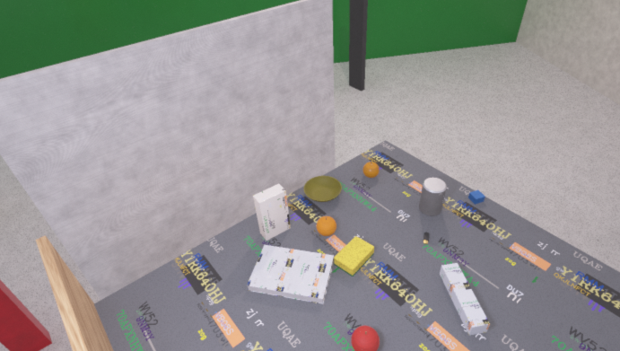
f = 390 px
(1) distance camera the bowl at (322,188)
(Unit: cm)
Solution: 138 centimetres.
(2) Checking: how far is the box at (272,211) from my camera right now, in cm?
Solution: 116 centimetres.
(3) the depth at the surface at (161,262), in cm?
Solution: 160 centimetres.
(4) camera distance: the surface at (170,235) less than the book at (292,274)? Return a boolean.
Solution: False
(5) Tell me the distance from the viewpoint to the surface at (358,300). (Unit: cm)
Solution: 103 centimetres.
(6) What is the depth value of the surface at (51,307), in cm?
Solution: 216 centimetres.
(7) am i right that the surface at (489,186) is further from camera than the surface at (359,267)
Return a boolean.
Solution: True
